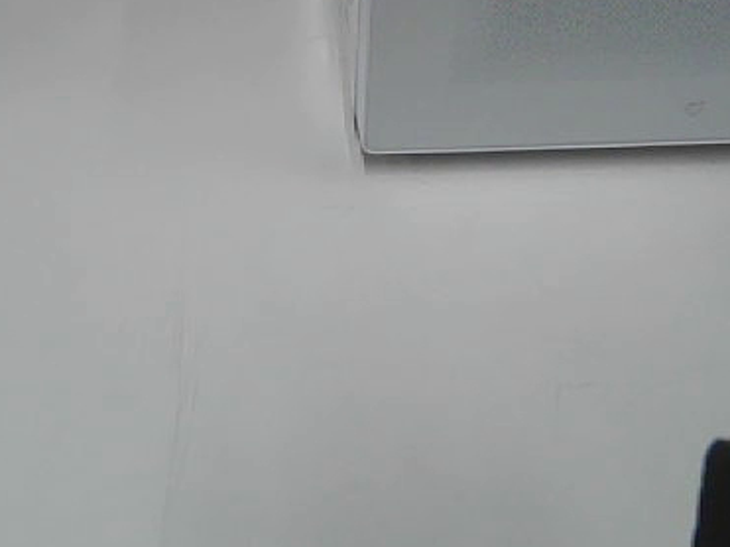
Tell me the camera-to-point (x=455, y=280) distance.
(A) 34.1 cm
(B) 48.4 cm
(B) 48.4 cm
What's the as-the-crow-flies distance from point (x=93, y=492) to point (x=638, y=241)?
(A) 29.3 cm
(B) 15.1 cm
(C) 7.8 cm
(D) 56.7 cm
(A) 29.3 cm
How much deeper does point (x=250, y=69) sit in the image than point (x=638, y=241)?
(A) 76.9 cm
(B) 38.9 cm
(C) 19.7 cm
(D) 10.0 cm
(D) 10.0 cm
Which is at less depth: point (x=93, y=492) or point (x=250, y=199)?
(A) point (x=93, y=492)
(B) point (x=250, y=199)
(A) point (x=93, y=492)
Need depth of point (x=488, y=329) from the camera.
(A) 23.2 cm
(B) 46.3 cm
(B) 46.3 cm
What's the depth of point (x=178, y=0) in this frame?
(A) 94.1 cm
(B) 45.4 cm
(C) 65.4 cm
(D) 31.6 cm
(C) 65.4 cm
